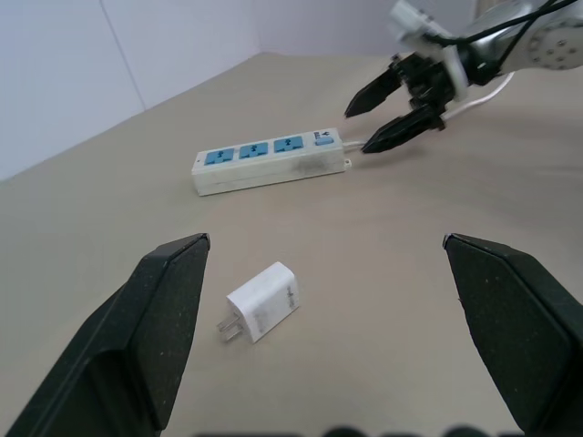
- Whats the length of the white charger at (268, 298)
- I'd guess 62 mm.
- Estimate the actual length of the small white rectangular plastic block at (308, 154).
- I'd say 163 mm.
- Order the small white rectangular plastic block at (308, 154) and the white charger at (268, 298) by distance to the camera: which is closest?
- The closer one is the white charger.
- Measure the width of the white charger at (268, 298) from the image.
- roughly 35 mm
